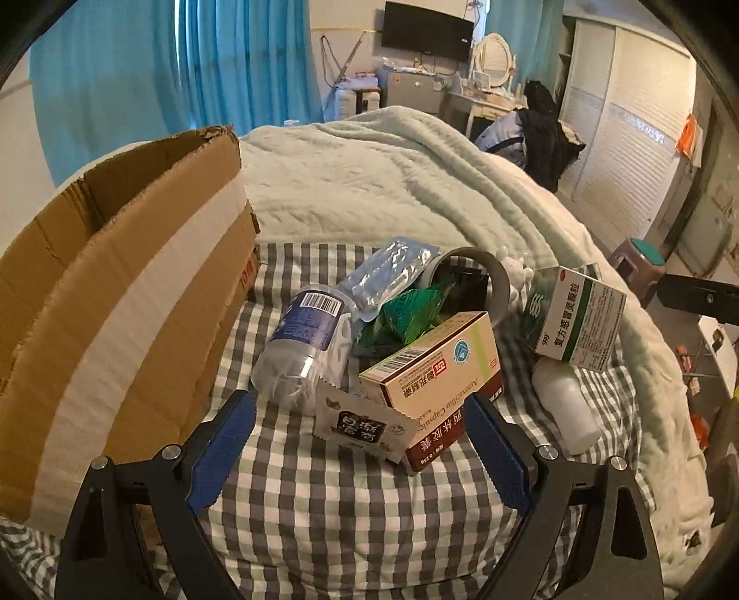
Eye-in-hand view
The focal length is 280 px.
how far behind the spot at pixel (180, 188), depth-wise, is the spot at pixel (272, 447)? Give it in inches. Number only.
Answer:
2.2
Report the depth value at the spot at pixel (439, 275). Give it in inches. Number only.
Answer:
9.3
What's the z-distance of the spot at pixel (304, 477) from the camera? Give it in inches. Number only.
Answer:
6.3
I want to know how far the spot at pixel (306, 385) is from the camera. Give it in inches. Number only.
Answer:
7.5
What's the depth of the spot at pixel (444, 346) in this frame? Give it in inches. Number only.
Answer:
6.9
Looking at this photo, what's the depth of the spot at pixel (463, 495)? Give it in inches. Number only.
Answer:
6.1
